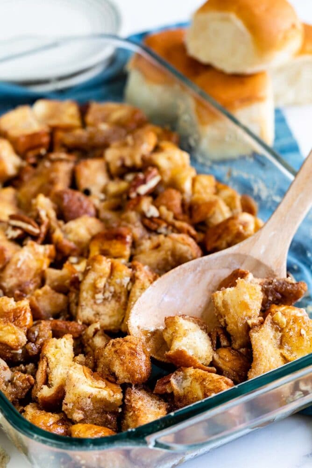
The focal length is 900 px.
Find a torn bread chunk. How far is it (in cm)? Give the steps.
Pixel: (192, 385)
Opposite edges: (154, 388), (232, 382)
Size in the image = sqrt((232 - 154)^2 + (388 - 382)^2) = 78 px
True size: about 3.6 cm
Depth = focal length * true size / size in the image = 900 * 3.6 / 78 = 41.5 cm
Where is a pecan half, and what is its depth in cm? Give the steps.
Pixel: (21, 226)
Opposite edges: (8, 225), (39, 228)
Size in the image = sqrt((39 - 8)^2 + (228 - 225)^2) = 31 px
True size: about 1.8 cm
Depth = focal length * true size / size in the image = 900 * 1.8 / 31 = 52.3 cm
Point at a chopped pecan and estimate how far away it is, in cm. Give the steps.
Pixel: (38, 336)
Opposite edges: (29, 355), (46, 320)
Size in the image = sqrt((46 - 29)^2 + (355 - 320)^2) = 39 px
True size: about 1.9 cm
Depth = focal length * true size / size in the image = 900 * 1.9 / 39 = 43.8 cm
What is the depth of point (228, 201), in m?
0.537
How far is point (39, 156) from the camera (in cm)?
58.9
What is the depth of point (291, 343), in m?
0.431
